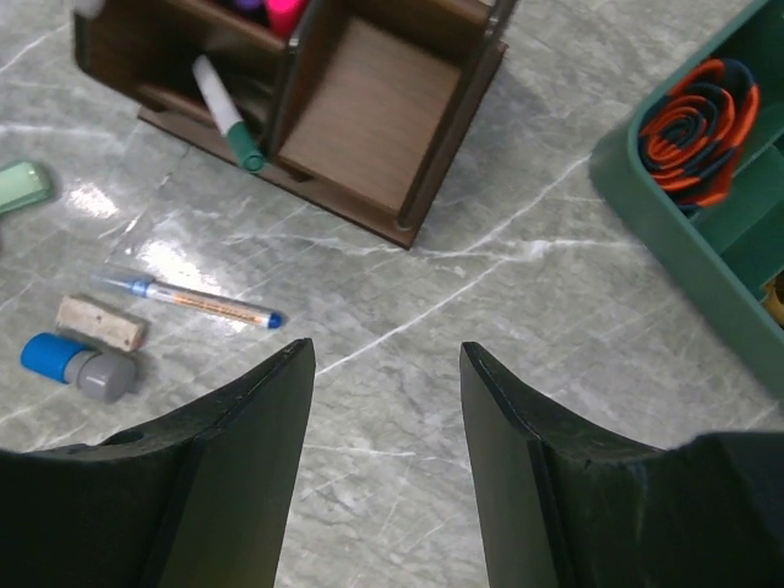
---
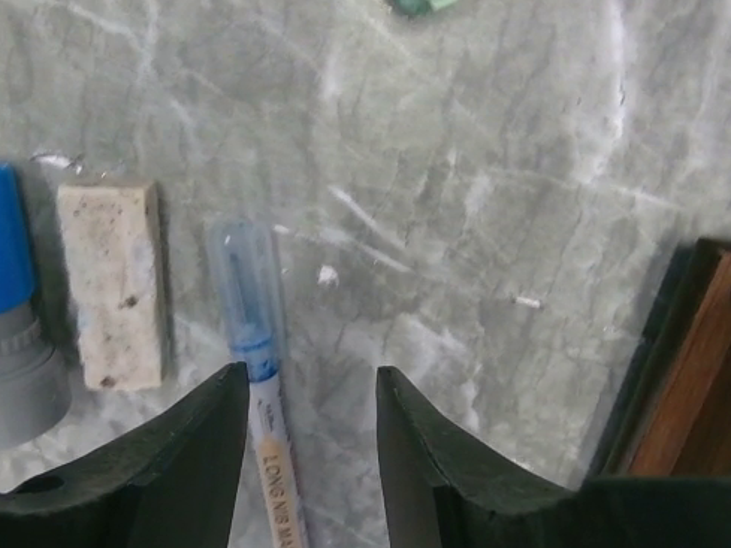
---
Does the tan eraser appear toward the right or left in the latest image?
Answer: left
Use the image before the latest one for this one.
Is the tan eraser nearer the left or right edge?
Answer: left
